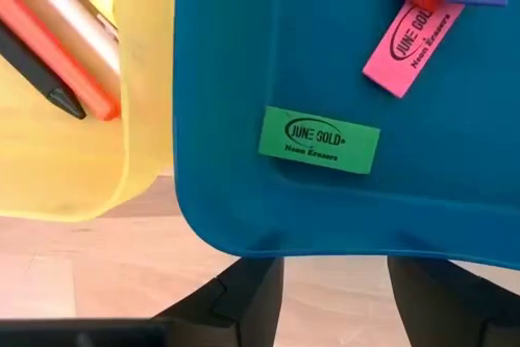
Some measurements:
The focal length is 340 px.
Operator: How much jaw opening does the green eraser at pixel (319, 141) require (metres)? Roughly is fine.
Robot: It measures about 0.02m.
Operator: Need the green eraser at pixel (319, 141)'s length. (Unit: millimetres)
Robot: It comes to about 50mm.
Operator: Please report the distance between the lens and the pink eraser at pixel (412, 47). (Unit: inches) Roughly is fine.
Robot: It's about 5in away.
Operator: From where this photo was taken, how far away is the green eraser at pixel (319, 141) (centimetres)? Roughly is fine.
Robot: It's about 15cm away.
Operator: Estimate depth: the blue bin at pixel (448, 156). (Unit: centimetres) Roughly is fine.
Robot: Roughly 15cm from the viewpoint.
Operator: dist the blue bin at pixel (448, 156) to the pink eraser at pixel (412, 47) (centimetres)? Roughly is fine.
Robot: My estimate is 5cm.
